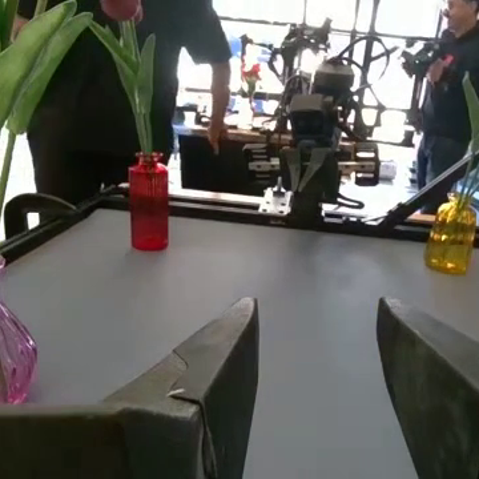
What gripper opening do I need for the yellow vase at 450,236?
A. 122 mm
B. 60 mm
B.
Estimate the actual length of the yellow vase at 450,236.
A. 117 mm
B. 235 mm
A.
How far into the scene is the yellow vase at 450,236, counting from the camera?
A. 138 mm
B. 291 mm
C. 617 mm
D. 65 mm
C.
